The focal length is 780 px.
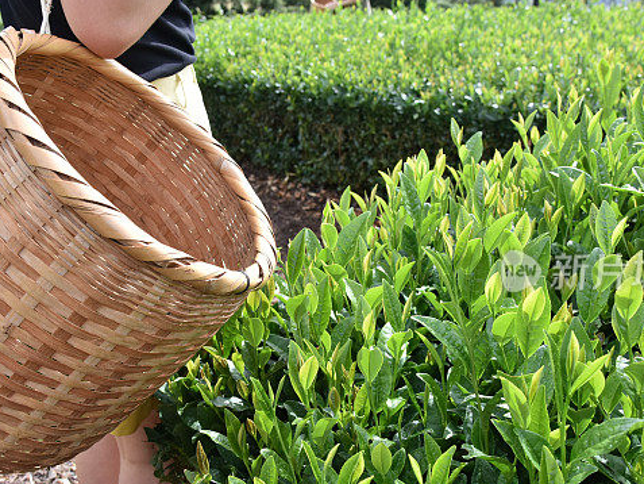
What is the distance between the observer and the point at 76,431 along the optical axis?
124 centimetres

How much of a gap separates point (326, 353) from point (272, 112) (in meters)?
4.69

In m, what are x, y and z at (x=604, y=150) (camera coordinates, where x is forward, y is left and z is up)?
(1.74, -0.60, 0.19)

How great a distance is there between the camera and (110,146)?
169 cm

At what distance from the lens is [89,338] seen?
109 cm

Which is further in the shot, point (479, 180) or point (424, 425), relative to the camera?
point (479, 180)

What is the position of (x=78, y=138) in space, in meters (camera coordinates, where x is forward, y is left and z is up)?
(1.68, 0.53, 0.23)

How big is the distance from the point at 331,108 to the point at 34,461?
4202mm

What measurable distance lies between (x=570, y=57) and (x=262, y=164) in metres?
2.51

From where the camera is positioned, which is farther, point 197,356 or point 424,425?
point 197,356

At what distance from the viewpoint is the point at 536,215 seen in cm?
170

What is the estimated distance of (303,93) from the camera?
534cm

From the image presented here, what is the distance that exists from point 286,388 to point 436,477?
19.0 inches

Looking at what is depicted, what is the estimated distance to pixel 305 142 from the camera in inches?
218

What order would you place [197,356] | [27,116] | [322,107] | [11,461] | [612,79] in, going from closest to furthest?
1. [27,116]
2. [11,461]
3. [197,356]
4. [612,79]
5. [322,107]

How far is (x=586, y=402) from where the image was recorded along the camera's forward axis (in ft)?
3.58

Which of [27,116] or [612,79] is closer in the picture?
[27,116]

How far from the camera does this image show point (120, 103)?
1.60m

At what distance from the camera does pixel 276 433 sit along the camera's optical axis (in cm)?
114

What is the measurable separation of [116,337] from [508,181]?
110 cm

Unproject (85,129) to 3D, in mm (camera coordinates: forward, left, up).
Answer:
(1660, 510, 244)

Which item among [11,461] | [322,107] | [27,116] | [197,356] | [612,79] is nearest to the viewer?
[27,116]

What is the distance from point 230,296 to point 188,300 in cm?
8
